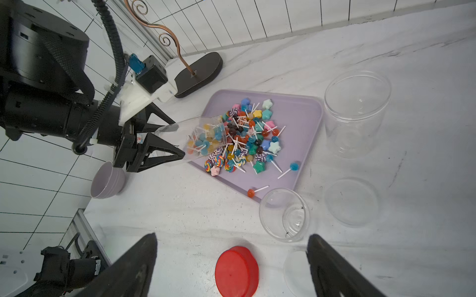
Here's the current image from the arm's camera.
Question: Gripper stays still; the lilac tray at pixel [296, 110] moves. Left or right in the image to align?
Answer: left

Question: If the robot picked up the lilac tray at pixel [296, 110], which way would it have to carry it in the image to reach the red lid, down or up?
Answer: down

